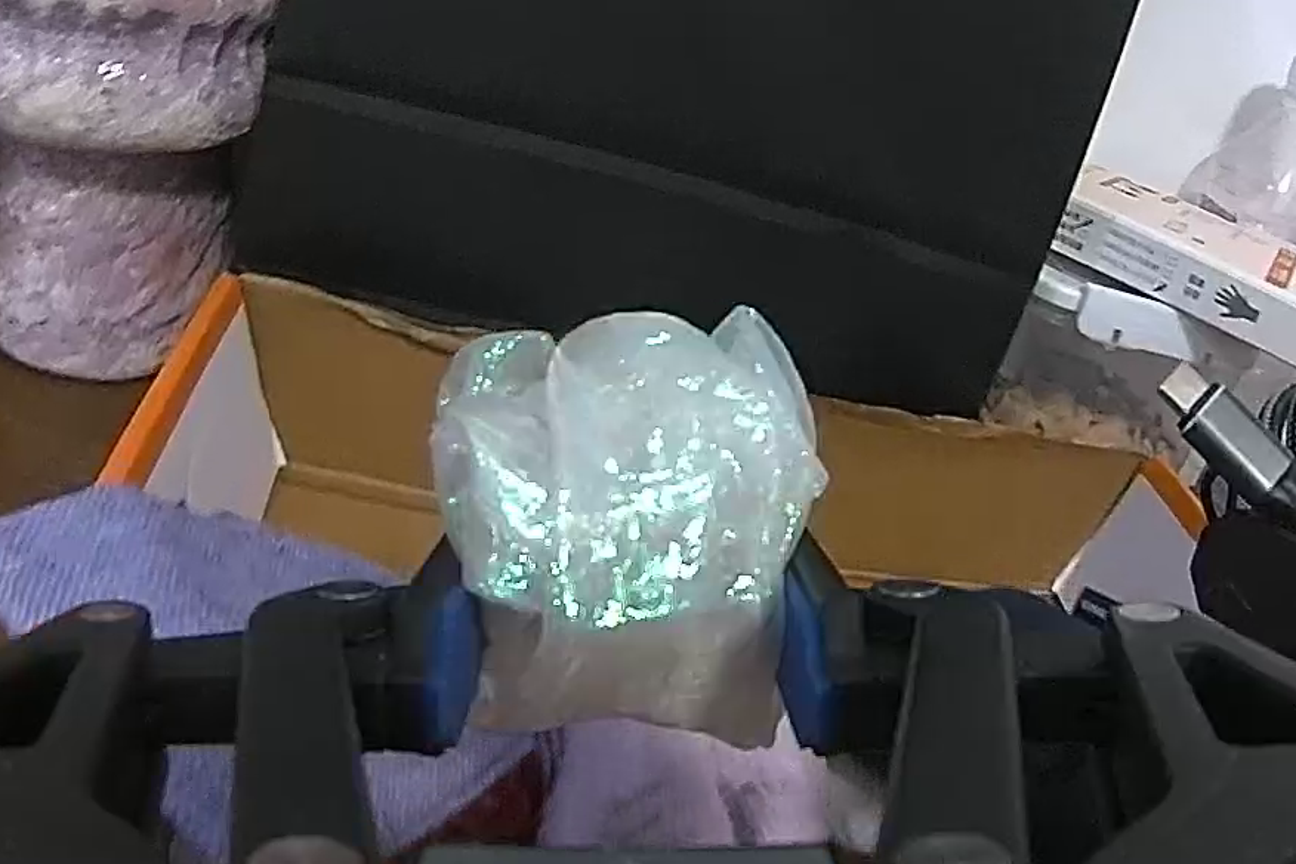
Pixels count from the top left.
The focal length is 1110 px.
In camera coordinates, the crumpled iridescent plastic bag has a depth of 12.2 cm.
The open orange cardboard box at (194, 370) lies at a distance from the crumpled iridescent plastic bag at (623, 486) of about 18.6 cm.
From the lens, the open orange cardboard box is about 27.1 cm away.
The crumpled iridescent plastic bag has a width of 4.1 cm.
